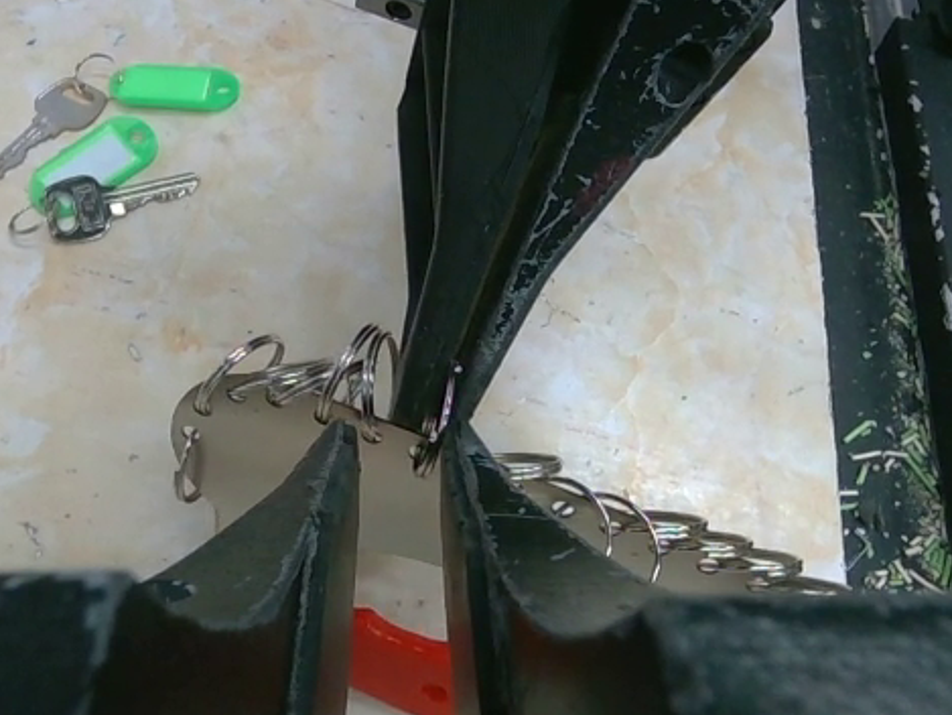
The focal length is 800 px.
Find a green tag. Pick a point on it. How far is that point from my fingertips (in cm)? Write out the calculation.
Where the fingertips would meet: pixel (401, 442), depth ≈ 14.9 cm
Green tag: pixel (149, 86), depth ≈ 29.5 cm
Ahead = object depth − fingertip depth = 29.5 − 14.9 = 14.6 cm
Right of the fingertips ≈ -9.3 cm
Down from the fingertips ≈ -11.4 cm
Total distance = √(ahead² + right² + down²) = √(14.6² + (-9.3)² + (-11.4)²) = 20.7 cm
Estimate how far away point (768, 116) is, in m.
0.306
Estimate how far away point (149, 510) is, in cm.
22.7
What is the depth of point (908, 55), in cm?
32.2
